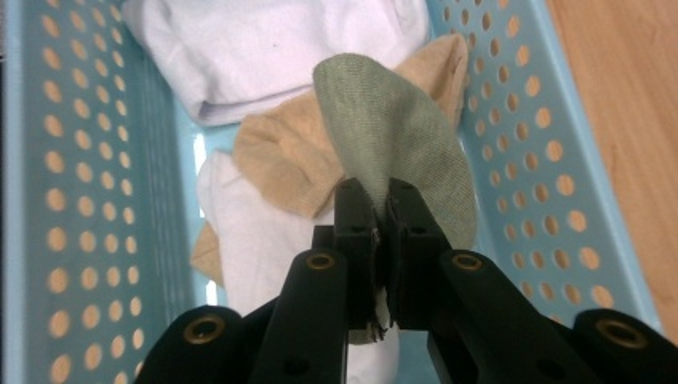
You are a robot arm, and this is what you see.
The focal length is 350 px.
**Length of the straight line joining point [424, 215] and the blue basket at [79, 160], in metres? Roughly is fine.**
0.15 m

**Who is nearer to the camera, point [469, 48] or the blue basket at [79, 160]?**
the blue basket at [79, 160]

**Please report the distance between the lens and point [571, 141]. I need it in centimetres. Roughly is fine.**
13 cm

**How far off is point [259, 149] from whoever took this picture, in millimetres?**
192 mm

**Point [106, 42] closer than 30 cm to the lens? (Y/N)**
Y

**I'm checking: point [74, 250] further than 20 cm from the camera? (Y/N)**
N

